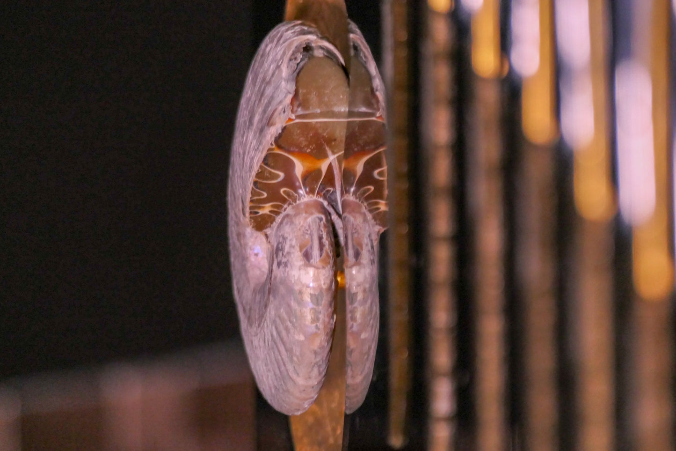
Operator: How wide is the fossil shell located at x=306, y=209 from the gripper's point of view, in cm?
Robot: 4.2
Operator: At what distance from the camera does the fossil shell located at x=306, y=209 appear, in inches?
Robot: 8.6
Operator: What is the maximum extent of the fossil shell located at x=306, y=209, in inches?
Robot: 4.1
